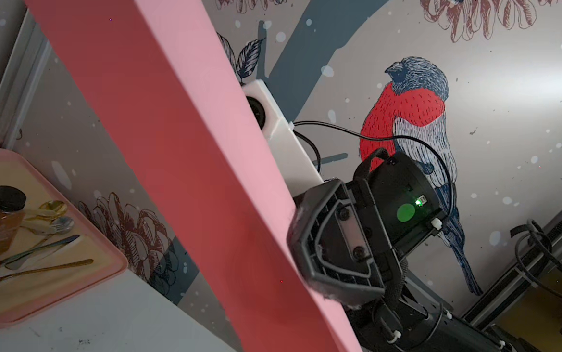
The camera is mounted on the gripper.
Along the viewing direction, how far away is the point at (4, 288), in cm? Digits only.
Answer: 48.3
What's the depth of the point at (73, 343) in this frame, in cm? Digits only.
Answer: 48.4
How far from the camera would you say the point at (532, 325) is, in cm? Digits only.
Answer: 63.1
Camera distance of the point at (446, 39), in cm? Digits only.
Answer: 58.2
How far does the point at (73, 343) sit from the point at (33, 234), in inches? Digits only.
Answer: 8.9
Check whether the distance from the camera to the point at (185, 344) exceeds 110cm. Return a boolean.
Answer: false
